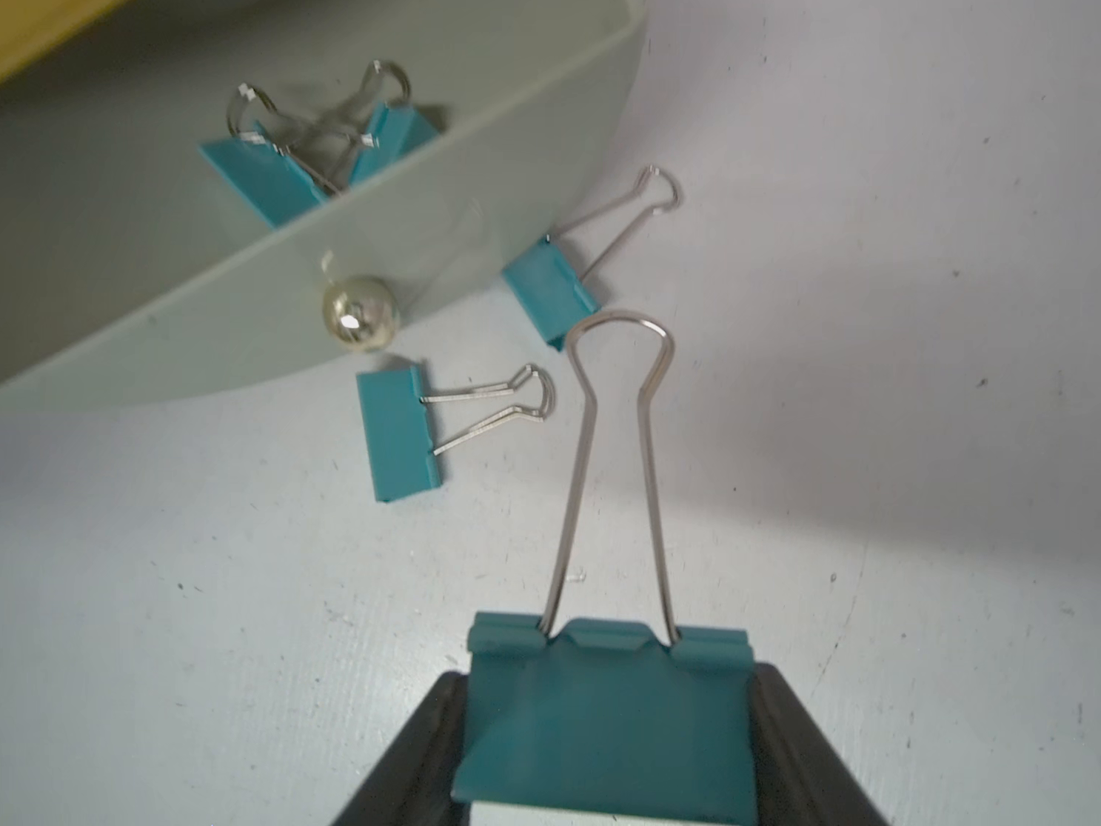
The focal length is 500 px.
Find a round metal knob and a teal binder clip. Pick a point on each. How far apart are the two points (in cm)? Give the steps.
Round metal knob: pixel (357, 302), depth ≈ 14.5 cm
Teal binder clip: pixel (549, 290), depth ≈ 18.9 cm
Gap across the image ≈ 5.7 cm
Depth gap = 18.9 - 14.5 = 4.4 cm
Total distance = √(gap across the image² + depth gap²) = √(5.7² + 4.4²) = 7.2 cm
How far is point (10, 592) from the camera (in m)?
0.241
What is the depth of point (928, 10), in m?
0.184
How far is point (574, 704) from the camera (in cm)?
7.1
